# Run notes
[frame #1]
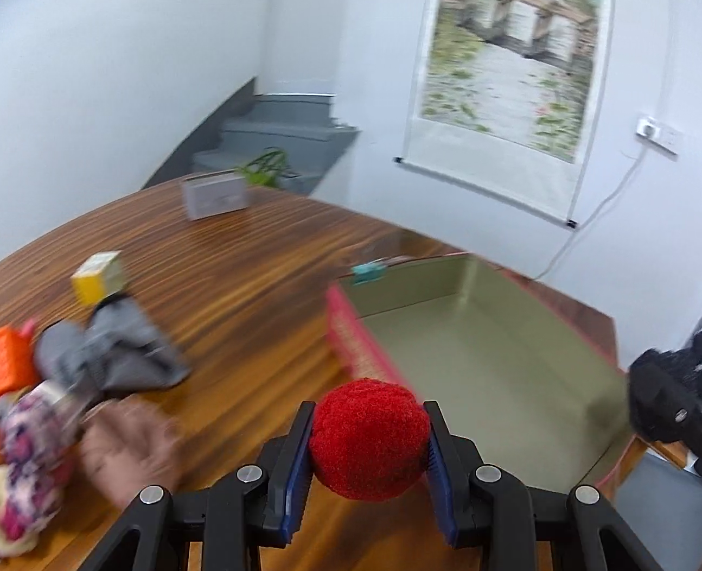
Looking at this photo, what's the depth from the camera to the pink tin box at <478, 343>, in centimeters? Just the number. 30.7
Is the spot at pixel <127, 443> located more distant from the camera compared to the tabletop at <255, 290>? nope
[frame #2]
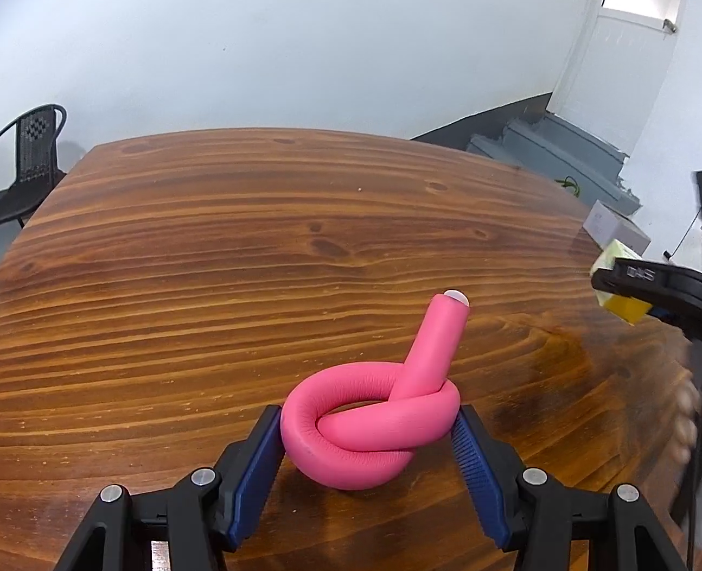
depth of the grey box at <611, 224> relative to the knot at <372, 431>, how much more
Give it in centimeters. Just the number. 31.3
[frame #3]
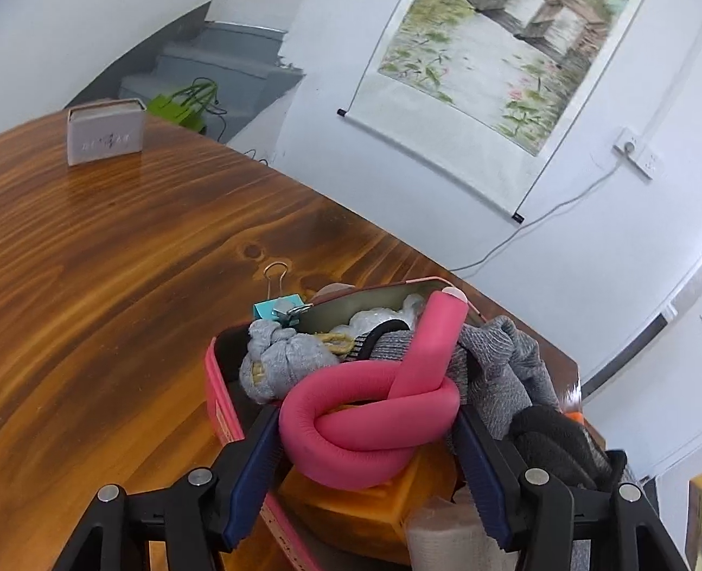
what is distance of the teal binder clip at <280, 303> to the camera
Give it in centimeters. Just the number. 16.0
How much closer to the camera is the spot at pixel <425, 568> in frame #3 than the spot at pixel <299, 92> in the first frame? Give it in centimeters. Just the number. 164.6
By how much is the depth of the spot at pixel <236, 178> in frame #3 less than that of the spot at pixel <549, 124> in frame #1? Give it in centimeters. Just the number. 56.6
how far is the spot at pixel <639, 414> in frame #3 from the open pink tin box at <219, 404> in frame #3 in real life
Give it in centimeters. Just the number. 155.6
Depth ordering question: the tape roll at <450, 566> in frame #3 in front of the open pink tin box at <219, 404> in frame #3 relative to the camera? yep
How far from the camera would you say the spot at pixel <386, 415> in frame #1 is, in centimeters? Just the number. 8.8
